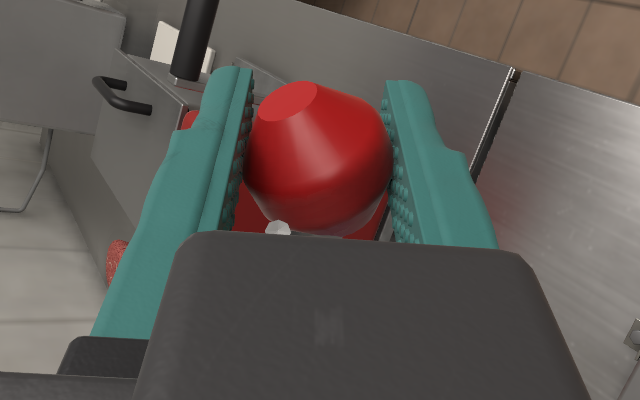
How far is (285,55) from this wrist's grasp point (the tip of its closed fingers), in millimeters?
658

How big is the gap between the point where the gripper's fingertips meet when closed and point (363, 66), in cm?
51.5

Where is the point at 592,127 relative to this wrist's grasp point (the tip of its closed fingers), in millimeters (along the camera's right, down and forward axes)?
(203, -26, 274)

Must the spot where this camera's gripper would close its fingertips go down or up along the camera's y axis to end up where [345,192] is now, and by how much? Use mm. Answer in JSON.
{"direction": "down", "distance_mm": 26}

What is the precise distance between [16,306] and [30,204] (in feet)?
1.689

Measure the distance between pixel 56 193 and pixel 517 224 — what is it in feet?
5.038

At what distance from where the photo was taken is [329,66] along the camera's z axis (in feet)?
2.353

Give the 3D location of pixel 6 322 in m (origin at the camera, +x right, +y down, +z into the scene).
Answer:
(-0.579, 0.226, 1.097)

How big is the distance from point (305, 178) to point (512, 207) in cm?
39.8

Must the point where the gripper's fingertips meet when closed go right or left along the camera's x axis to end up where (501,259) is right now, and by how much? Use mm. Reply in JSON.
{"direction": "right", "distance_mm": 16}

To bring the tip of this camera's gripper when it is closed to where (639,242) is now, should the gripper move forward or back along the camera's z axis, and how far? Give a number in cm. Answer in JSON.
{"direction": "forward", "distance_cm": 23.9}

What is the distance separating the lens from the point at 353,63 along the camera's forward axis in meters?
0.680

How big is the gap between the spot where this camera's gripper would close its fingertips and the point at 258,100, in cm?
35.9

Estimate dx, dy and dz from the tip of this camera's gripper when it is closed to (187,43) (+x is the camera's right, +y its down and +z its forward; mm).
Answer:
(-103, -95, 298)

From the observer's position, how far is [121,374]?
73mm

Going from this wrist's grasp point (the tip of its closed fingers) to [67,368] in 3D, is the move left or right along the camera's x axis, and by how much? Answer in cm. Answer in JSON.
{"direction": "left", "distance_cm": 3.0}

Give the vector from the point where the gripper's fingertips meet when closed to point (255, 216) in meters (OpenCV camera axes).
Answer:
(-0.054, 0.042, 0.336)

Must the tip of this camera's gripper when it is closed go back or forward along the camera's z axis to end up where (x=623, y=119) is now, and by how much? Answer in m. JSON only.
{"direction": "forward", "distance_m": 0.256}

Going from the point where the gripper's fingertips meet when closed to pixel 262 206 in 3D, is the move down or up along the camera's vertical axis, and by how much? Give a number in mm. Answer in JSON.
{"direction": "down", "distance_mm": 29}

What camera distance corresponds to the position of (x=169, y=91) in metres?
0.595
